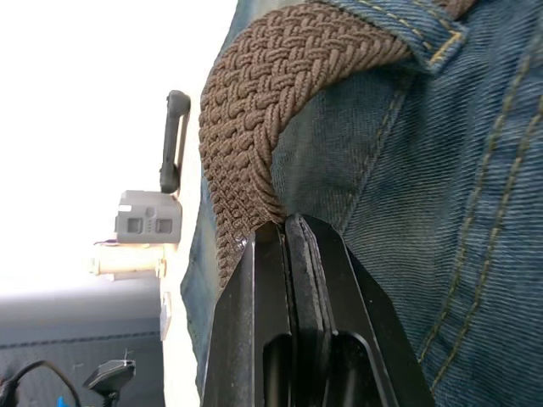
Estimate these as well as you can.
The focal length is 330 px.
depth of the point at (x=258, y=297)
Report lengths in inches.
Looks like 2.4 inches.
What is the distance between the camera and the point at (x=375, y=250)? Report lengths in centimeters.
Estimated at 11.3 centimeters.
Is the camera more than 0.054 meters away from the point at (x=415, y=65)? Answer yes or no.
yes
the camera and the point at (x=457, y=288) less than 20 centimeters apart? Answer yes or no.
yes
